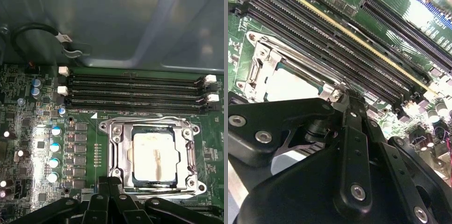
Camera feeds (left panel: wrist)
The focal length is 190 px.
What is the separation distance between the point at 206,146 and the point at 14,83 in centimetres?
20.4

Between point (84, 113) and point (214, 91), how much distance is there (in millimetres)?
131

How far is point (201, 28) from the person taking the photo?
14.5 cm

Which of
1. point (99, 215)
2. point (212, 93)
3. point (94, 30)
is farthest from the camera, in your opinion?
point (212, 93)

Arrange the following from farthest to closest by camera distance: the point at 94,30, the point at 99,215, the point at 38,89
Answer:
the point at 38,89
the point at 94,30
the point at 99,215

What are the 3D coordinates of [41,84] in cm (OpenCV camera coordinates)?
(-7.0, -2.8, 18.0)

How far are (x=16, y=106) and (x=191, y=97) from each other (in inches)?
7.01

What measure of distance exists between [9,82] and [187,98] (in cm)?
18.4

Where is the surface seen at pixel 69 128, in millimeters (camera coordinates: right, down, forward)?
(-41, 16, 176)

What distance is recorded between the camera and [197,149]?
190mm

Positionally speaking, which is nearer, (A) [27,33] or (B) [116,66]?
(A) [27,33]

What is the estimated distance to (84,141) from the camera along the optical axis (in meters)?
0.170

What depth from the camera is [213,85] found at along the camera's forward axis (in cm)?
19.0

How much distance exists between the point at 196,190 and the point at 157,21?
5.93 inches

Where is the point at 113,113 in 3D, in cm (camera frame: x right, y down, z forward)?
(0.2, 0.2, 18.6)

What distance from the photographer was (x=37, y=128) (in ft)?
0.564

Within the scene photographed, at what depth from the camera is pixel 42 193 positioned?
0.520 ft

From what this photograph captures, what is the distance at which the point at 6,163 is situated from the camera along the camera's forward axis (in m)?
0.160

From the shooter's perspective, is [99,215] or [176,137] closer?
[99,215]

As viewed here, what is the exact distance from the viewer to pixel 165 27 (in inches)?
5.64

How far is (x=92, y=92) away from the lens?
18.8 centimetres

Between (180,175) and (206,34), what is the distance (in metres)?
0.122

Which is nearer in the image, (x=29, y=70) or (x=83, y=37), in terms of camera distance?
(x=83, y=37)
